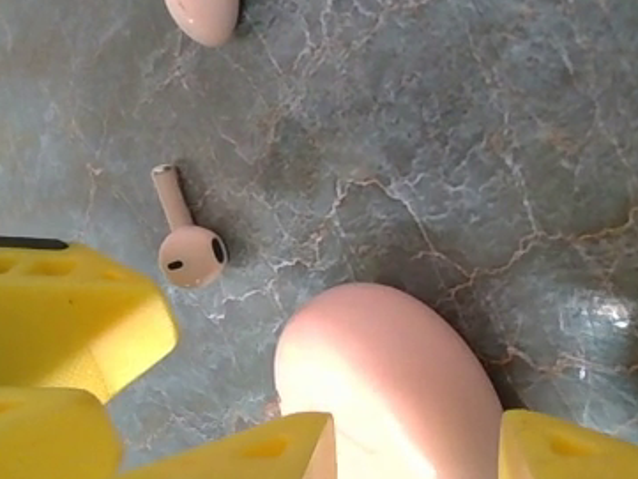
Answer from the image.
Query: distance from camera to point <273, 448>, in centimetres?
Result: 8.3 centimetres.
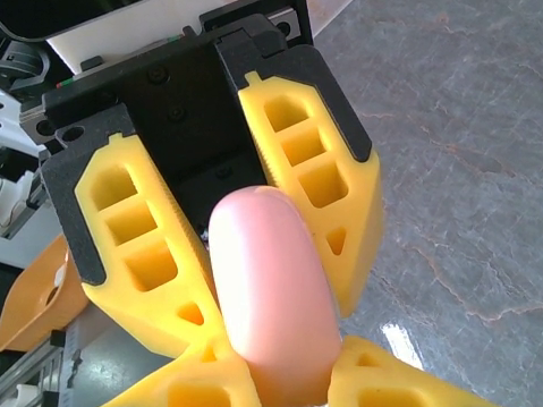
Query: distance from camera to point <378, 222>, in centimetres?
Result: 11.0 centimetres.
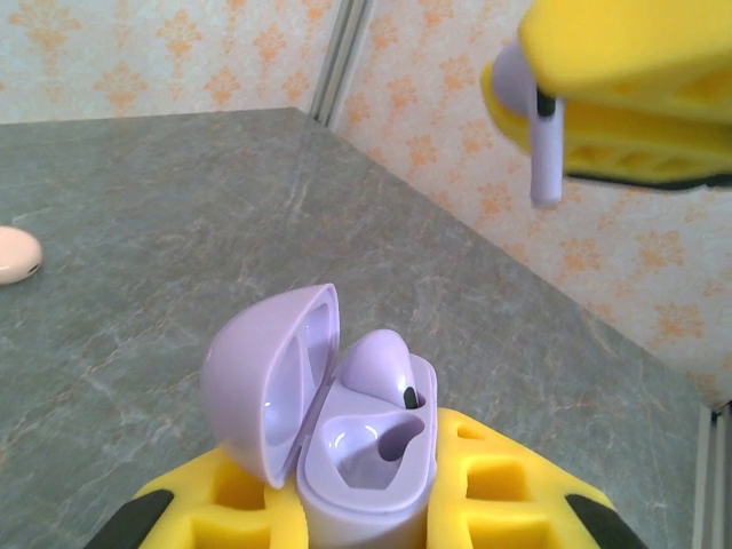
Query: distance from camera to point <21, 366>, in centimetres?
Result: 27.3 centimetres.
